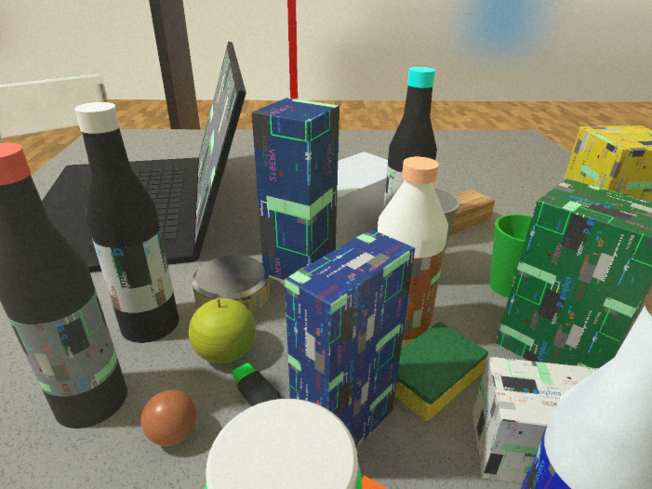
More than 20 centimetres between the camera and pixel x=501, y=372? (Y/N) Y
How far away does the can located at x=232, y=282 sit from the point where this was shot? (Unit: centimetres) 50.6
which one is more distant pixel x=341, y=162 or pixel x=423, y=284 pixel x=341, y=162
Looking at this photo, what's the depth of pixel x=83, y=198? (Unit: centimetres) 73.0
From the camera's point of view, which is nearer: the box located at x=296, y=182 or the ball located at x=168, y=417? ball
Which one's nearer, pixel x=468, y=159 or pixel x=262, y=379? pixel x=262, y=379
